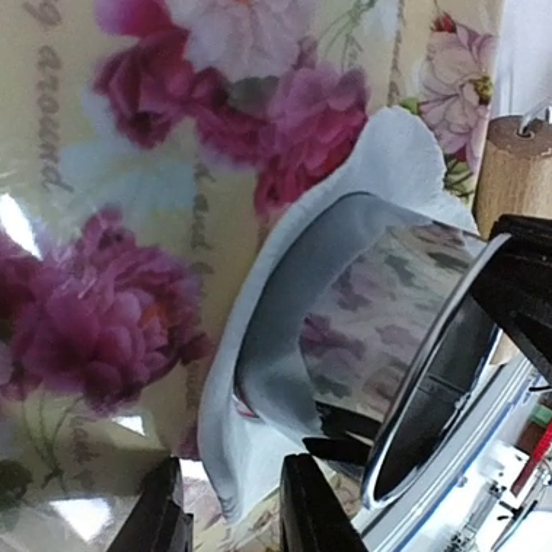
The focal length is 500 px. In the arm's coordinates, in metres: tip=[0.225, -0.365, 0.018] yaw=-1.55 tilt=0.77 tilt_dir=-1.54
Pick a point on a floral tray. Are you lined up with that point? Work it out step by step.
Floral tray: pixel (70, 89)
Where the gripper would land if lowered straight down: (224, 460)
Offset right in the picture ≈ -0.018 m
Offset up in the picture ≈ 0.078 m
Picture right, in the arm's axes = (cos(yaw), sin(yaw)) = (cos(-1.55), sin(-1.55)) = (0.021, -1.000)
Picture up, in the arm's axes = (-sin(yaw), cos(yaw)) = (1.000, 0.021)
Move = offset right · picture right + offset up · picture up = -0.018 · (0.021, -1.000) + 0.078 · (1.000, 0.021) = (0.078, 0.020) m
New position = tip + move = (0.225, -0.365) + (0.078, 0.020) = (0.303, -0.345) m
Length of the move = √(0.078² + 0.020²) = 0.081 m
Lined up (within 0.02 m)? 0.081 ≥ 0.02, so no
